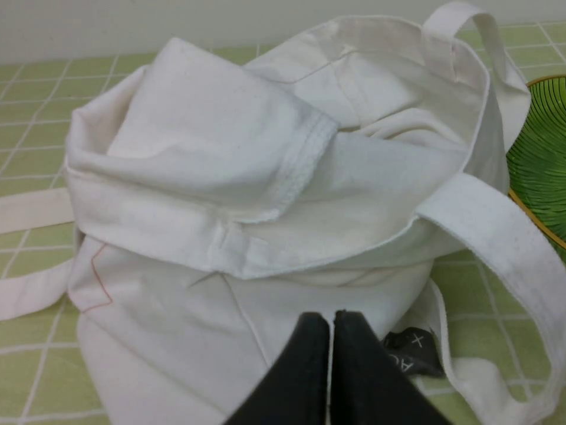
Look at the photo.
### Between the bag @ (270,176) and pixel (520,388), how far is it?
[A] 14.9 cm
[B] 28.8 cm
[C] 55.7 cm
[A] 14.9 cm

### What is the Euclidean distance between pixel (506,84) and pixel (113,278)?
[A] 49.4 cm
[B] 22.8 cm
[B] 22.8 cm

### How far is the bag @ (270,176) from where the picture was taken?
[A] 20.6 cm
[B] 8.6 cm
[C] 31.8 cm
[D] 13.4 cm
[A] 20.6 cm

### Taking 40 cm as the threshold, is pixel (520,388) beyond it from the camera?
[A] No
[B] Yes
[A] No

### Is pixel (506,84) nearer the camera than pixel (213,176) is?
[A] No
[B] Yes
[A] No

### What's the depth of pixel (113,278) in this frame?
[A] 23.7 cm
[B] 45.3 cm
[A] 23.7 cm

